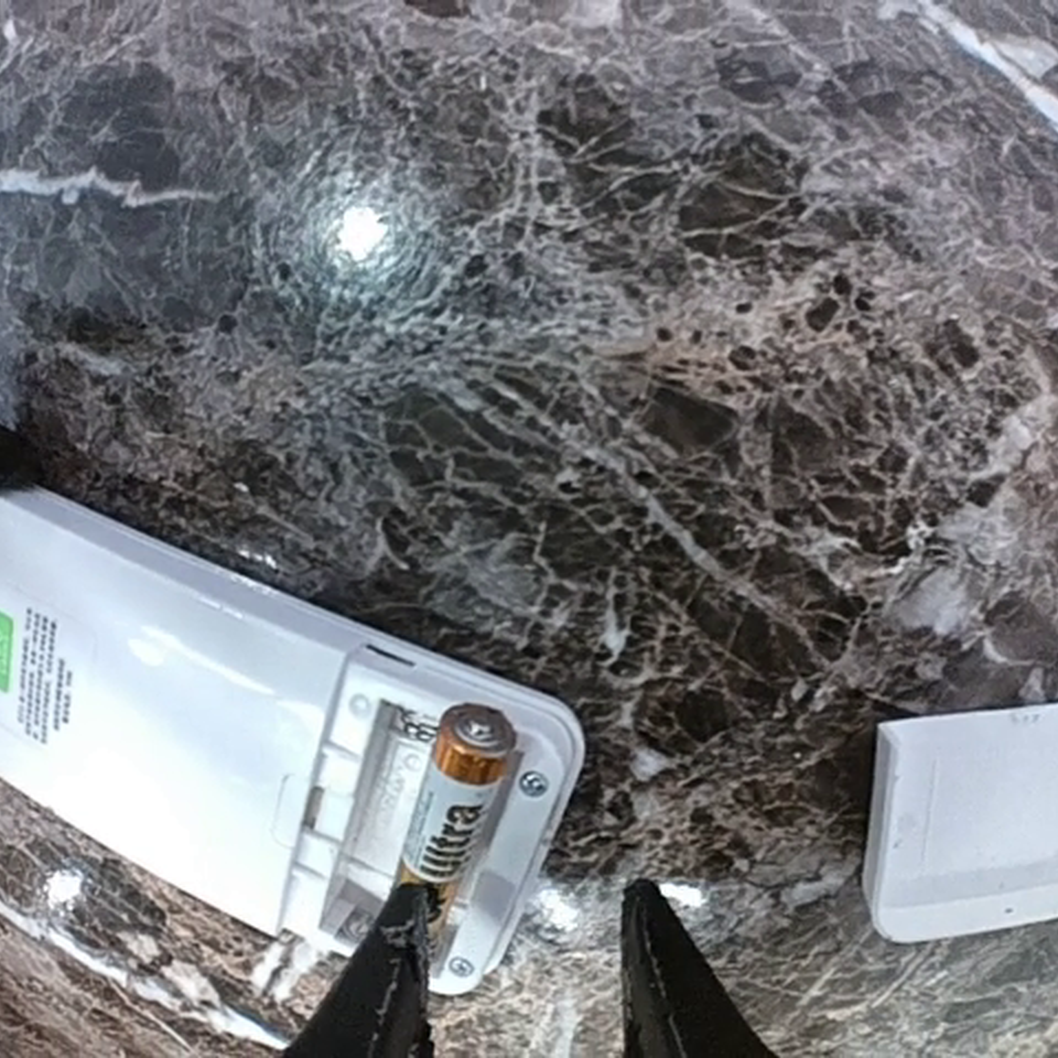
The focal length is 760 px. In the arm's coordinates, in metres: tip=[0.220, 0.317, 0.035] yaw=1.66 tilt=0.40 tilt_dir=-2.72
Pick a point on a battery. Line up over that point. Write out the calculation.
Battery: pixel (477, 739)
Going straight down, the gripper lands at: (534, 876)
Offset right in the picture ≈ -0.006 m
Offset up in the picture ≈ 0.026 m
Picture right, in the arm's axes = (cos(yaw), sin(yaw)) = (cos(1.66), sin(1.66)) = (-0.089, 0.996)
Picture up, in the arm's axes = (-sin(yaw), cos(yaw)) = (-0.996, -0.089)
Move = offset right × picture right + offset up × picture up = -0.006 × (-0.089, 0.996) + 0.026 × (-0.996, -0.089) = (-0.025, -0.008) m
Target = tip + move = (0.220, 0.317) + (-0.025, -0.008) = (0.195, 0.309) m
Length of the move = √((-0.025)² + (-0.008)²) = 0.026 m
Lined up before moving (within 0.02 m)? 0.026 ≥ 0.02, so no
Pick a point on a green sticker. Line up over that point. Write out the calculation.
Green sticker: pixel (1, 627)
Going straight down, the gripper lands at: (534, 876)
Offset right in the picture ≈ -0.094 m
Offset up in the picture ≈ 0.035 m
Picture right, in the arm's axes = (cos(yaw), sin(yaw)) = (cos(1.66), sin(1.66)) = (-0.089, 0.996)
Picture up, in the arm's axes = (-sin(yaw), cos(yaw)) = (-0.996, -0.089)
Move = offset right × picture right + offset up × picture up = -0.094 × (-0.089, 0.996) + 0.035 × (-0.996, -0.089) = (-0.026, -0.097) m
Target = tip + move = (0.220, 0.317) + (-0.026, -0.097) = (0.194, 0.220) m
Length of the move = √((-0.026)² + (-0.097)²) = 0.100 m
Lined up before moving (within 0.02 m)? 0.100 ≥ 0.02, so no
